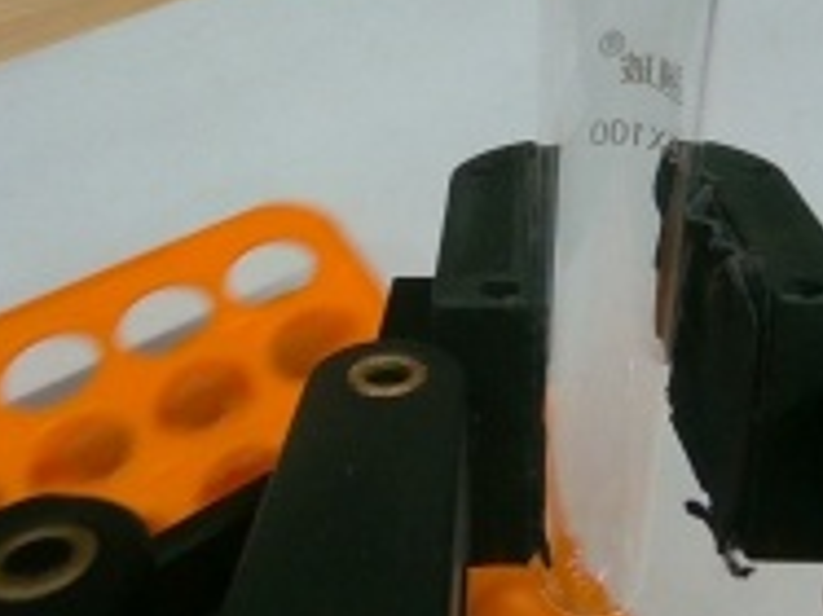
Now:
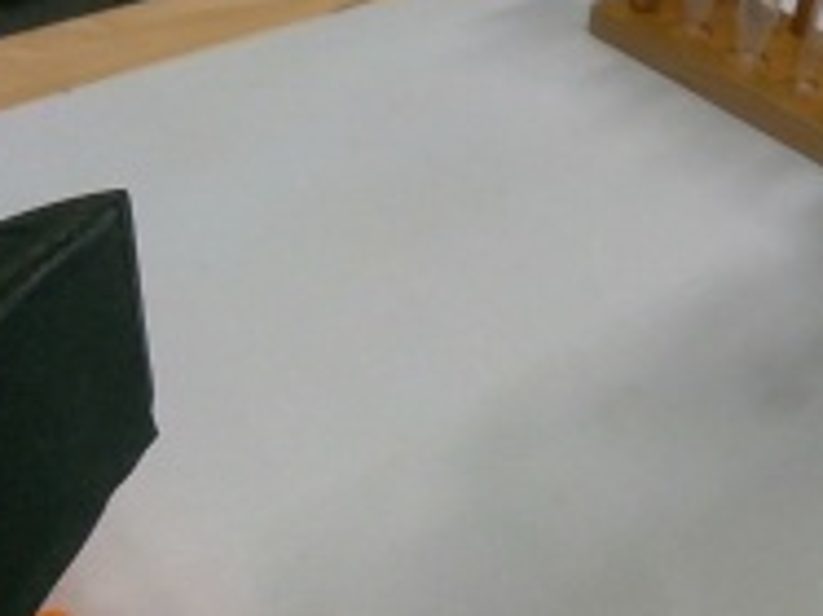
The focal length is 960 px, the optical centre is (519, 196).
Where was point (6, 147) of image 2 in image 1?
[281, 3]
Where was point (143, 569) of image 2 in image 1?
hidden
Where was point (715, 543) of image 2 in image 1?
out of view
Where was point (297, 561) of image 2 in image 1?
hidden
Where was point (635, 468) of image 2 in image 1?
out of view
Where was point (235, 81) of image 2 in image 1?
out of view
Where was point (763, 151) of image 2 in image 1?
out of view
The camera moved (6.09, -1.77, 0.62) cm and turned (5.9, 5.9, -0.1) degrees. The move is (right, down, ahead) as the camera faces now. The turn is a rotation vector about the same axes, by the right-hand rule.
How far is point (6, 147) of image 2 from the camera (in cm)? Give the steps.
Same point in image 1: (281, 3)
Lens distortion: small
Without the rotation = (281, 3) rotated by (-5.9, -5.9, 0.1) degrees = (178, 99)
Disparity in x = 178 - 6 = 172 px
Pixels from centre = 178 - 519 = -341 px
Depth = (focal length · move right - pixels from centre · move ahead) / disparity = (960 · 6.09 - (-341) · 0.62) / 172 = (5846.4 - (-211.42)) / 172 = 6057.82 / 172 = 35.2 cm
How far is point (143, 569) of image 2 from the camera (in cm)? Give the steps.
Same point in image 1: hidden, so can't triangulate
Estimated depth ≈ 22.1 cm
